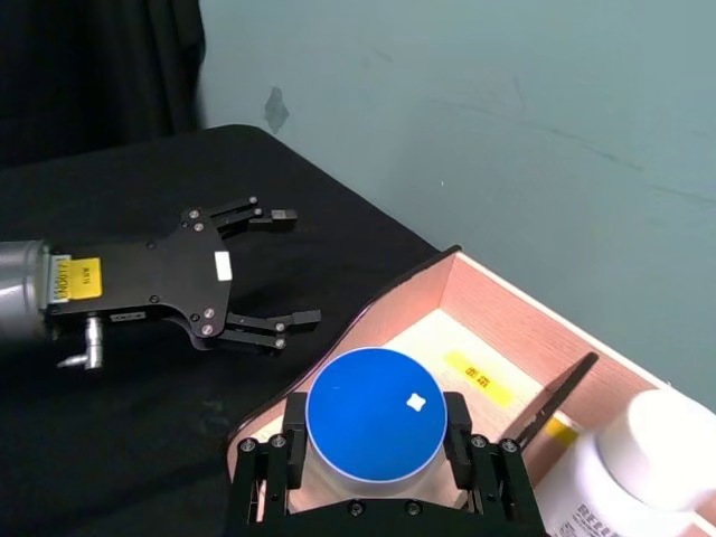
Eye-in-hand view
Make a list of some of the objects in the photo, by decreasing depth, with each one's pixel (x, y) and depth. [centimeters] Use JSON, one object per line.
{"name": "pink wooden box", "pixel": [482, 338], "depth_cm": 31.7}
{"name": "white plastic bottle", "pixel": [646, 473], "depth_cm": 14.9}

